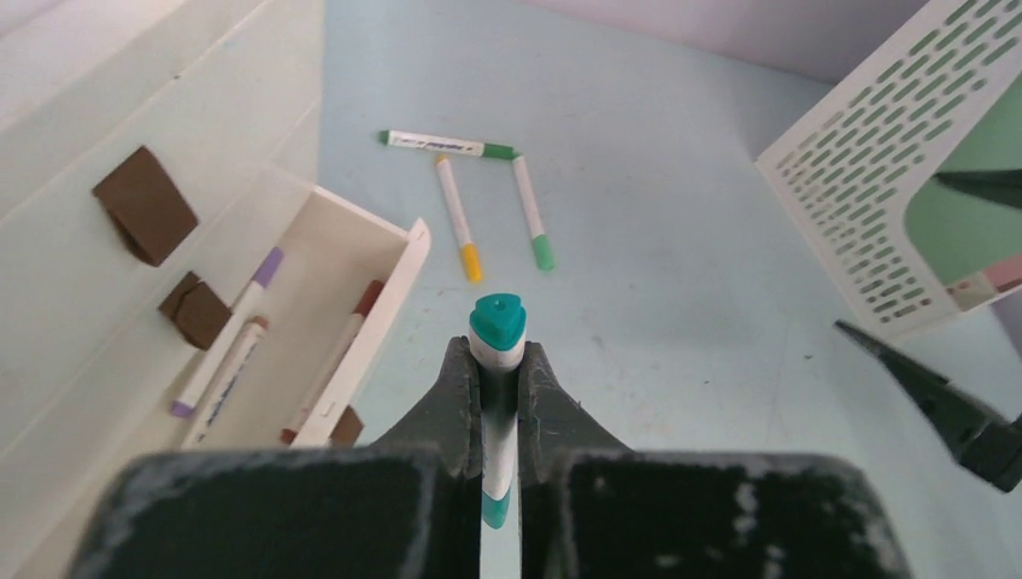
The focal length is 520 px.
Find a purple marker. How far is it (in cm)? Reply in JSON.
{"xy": [197, 386], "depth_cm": 29.9}
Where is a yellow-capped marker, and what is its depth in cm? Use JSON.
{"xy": [470, 256], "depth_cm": 42.1}
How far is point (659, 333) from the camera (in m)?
0.46
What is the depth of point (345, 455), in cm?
3.5
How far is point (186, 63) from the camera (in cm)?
14.8
